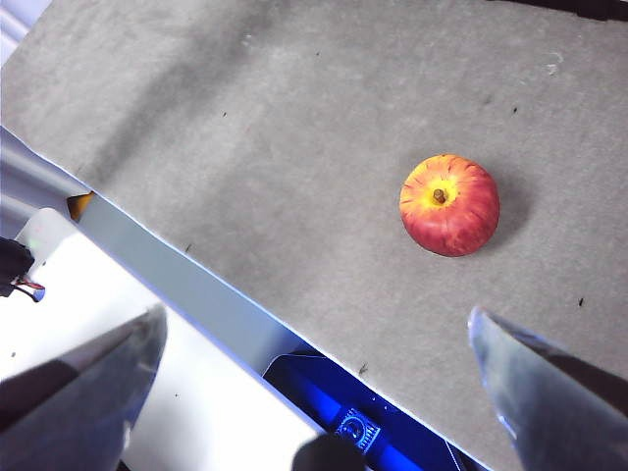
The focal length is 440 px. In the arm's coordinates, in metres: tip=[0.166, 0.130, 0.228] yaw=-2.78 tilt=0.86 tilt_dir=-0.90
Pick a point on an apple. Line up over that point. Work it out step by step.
Apple: pixel (447, 200)
Going straight down, the gripper lands at: (419, 392)
Gap right in the image ≈ 0.038 m
Gap up in the image ≈ 0.118 m
Image right, in the arm's axes = (cos(yaw), sin(yaw)) = (cos(-2.78), sin(-2.78)) = (-0.935, -0.354)
Image up, in the arm's axes = (-sin(yaw), cos(yaw)) = (0.354, -0.935)
Move = gap right * image right + gap up * image up = 0.038 * (-0.935, -0.354) + 0.118 * (0.354, -0.935) = (0.006, -0.124) m
Goal = tip + move = (0.166, 0.130) + (0.006, -0.124) = (0.172, 0.006) m
Length of the move = sqrt(0.006^2 + (-0.124)^2) = 0.124 m
Lined up before the move (within 0.02 m)? 0.124 >= 0.02, so no
